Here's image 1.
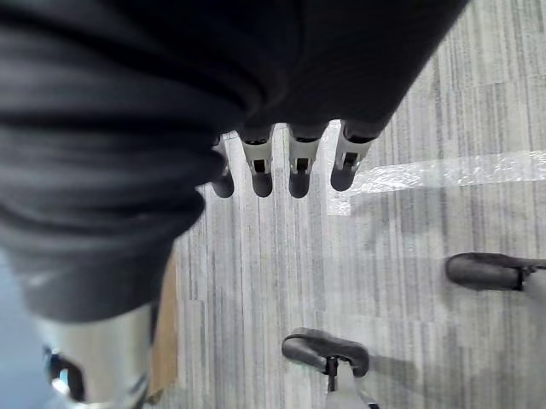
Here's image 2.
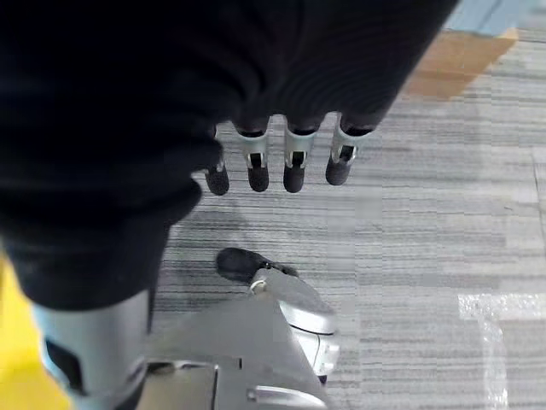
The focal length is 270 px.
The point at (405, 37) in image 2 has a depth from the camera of six centimetres.
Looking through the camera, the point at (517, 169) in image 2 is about sixty-four centimetres away.
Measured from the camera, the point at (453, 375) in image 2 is fifty-six centimetres away.
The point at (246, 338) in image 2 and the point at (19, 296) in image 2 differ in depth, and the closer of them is the point at (246, 338) in image 2.
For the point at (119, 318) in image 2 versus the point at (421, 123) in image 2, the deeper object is the point at (421, 123) in image 2.
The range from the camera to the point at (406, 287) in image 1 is fifty-nine centimetres.
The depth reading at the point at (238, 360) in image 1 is eighty-one centimetres.
